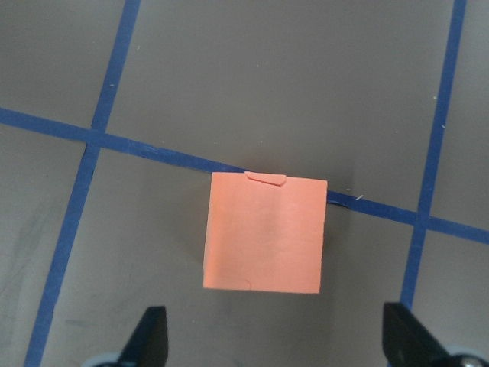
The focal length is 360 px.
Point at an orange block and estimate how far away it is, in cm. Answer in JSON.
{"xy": [263, 238], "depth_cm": 18.5}
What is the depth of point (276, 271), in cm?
18.5
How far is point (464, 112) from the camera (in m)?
0.26
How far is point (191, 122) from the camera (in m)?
0.24
